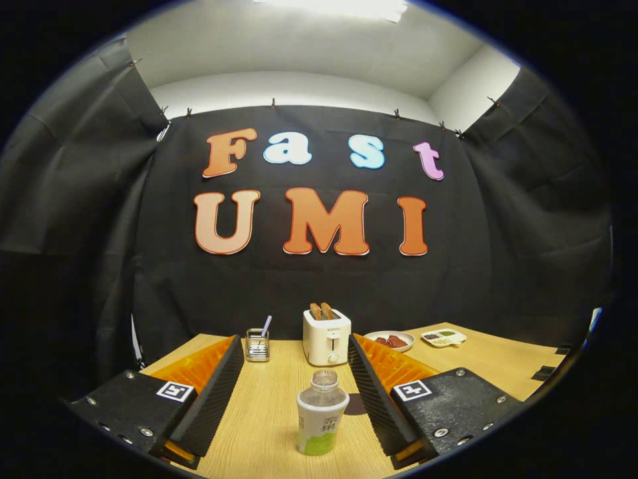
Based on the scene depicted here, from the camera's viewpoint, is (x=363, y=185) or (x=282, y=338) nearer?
(x=282, y=338)

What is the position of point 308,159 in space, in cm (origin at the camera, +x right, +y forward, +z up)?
(-4.1, 95.8, 42.6)

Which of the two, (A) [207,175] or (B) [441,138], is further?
(B) [441,138]

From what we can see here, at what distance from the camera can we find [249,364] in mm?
497

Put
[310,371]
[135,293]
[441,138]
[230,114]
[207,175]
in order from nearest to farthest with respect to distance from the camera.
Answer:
[310,371], [135,293], [207,175], [230,114], [441,138]

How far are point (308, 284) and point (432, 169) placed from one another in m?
1.010

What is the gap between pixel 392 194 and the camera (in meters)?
0.962

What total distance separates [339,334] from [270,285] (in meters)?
0.394

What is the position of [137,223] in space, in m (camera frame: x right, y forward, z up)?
(-0.821, 0.743, 0.098)

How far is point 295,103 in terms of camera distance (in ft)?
4.265

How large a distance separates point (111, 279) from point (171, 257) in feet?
0.976

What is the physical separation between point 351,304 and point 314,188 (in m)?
0.564

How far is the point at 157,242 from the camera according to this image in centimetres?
75.9

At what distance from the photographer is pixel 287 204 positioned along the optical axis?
869 mm

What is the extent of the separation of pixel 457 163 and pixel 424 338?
4.069 feet

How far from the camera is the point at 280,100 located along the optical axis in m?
1.340

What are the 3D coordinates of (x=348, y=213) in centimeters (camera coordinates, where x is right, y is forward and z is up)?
(12.3, 89.0, 12.1)

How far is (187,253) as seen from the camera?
0.784 meters

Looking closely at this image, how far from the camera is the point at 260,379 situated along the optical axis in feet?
1.368

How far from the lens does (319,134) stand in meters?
1.033

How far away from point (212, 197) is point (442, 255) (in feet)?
3.605

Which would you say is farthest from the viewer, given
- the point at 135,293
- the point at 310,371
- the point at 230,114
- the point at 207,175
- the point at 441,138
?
the point at 441,138

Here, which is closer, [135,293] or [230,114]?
[135,293]
